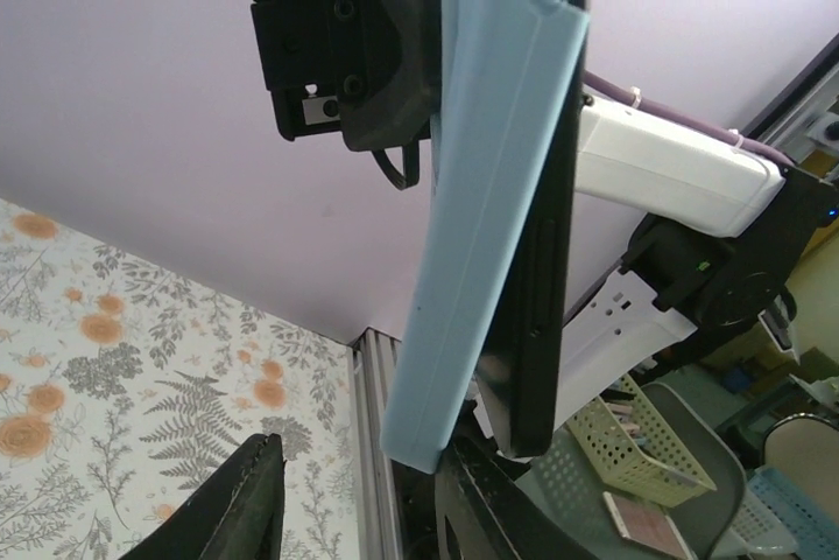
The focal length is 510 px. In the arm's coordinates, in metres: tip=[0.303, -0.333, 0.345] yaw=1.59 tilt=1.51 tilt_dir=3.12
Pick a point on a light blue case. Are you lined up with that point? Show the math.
Light blue case: pixel (510, 40)
Where the gripper would land if lowered straight down: (360, 461)
Error right in the picture ~ -0.021 m (measured parallel to the ground, though from here the point appears right of the landing spot)
Error up in the picture ~ -0.003 m
Picture right, in the arm's axes = (cos(yaw), sin(yaw)) = (cos(1.59), sin(1.59)) = (-0.019, 1.000)
Picture up, in the arm's axes = (-sin(yaw), cos(yaw)) = (-1.000, -0.019)
Move = error right * picture right + error up * picture up = -0.021 * (-0.019, 1.000) + (-0.003) * (-1.000, -0.019) = (0.003, -0.021) m
Target = tip + move = (0.303, -0.333) + (0.003, -0.021) = (0.306, -0.354) m
Length of the move = sqrt(0.003**2 + (-0.021)**2) = 0.021 m
Lined up (within 0.02 m)? 0.021 >= 0.02, so no
